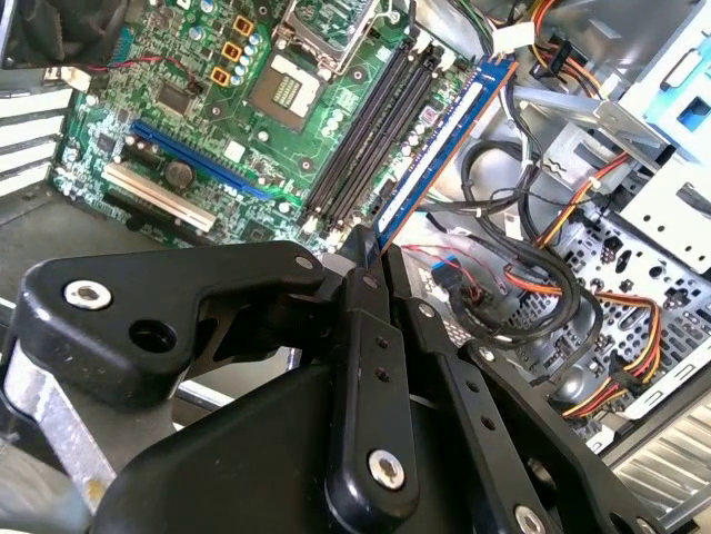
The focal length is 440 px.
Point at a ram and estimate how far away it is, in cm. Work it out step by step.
Location: (444, 146)
Endpoints: (377, 234), (503, 57)
Span in the image = √((503 − 377)² + (234 − 57)²) = 217 px
True span ≈ 6.8 cm
Depth = focal length × true span ÷ span in the image = 440 × 6.8 ÷ 217 = 13.8 cm
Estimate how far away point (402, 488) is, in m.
0.06
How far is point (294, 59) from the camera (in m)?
0.31
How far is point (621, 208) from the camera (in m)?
0.32
